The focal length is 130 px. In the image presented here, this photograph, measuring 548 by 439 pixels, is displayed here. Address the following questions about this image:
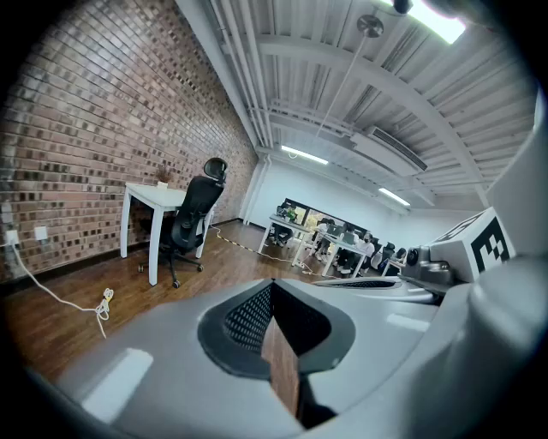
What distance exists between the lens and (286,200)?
4.355 meters

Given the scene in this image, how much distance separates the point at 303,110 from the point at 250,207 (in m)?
3.119

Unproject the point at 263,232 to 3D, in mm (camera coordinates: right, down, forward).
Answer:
(-325, 540, 4081)

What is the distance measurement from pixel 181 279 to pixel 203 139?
1.770 meters

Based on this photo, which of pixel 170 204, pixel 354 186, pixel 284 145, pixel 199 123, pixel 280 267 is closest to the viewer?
pixel 170 204

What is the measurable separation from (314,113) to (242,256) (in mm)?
2850

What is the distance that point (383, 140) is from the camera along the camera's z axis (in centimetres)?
156.0

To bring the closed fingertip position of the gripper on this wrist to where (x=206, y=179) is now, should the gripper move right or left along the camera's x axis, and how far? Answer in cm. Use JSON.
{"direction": "left", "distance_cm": 52.5}

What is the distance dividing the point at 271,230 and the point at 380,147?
3.306 m

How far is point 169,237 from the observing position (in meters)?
0.918

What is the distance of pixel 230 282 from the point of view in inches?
53.36

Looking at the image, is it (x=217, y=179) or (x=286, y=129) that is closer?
(x=217, y=179)

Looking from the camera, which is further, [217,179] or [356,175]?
[356,175]

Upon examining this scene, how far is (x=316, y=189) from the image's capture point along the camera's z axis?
168.91 inches

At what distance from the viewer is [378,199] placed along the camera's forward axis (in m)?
3.681

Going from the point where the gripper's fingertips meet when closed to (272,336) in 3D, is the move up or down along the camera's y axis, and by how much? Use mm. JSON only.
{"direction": "down", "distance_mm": 1080}

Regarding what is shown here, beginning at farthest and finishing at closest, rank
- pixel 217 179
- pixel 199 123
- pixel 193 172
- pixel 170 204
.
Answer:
pixel 193 172
pixel 199 123
pixel 217 179
pixel 170 204

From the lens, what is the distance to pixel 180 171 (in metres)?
1.385

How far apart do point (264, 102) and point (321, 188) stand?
3264mm

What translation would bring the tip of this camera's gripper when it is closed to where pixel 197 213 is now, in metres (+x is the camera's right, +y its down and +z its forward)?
(-0.723, -0.071, 1.009)

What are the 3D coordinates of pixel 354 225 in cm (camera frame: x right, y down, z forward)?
(301.5, 34.5, 434.4)

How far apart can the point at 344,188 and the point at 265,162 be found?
2.889m

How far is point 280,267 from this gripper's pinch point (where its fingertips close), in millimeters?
2238

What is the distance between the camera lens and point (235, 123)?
2109mm

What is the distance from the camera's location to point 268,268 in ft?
6.554

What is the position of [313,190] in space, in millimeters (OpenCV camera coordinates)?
(1383, -860, 4302)

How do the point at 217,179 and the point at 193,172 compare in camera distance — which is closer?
the point at 217,179
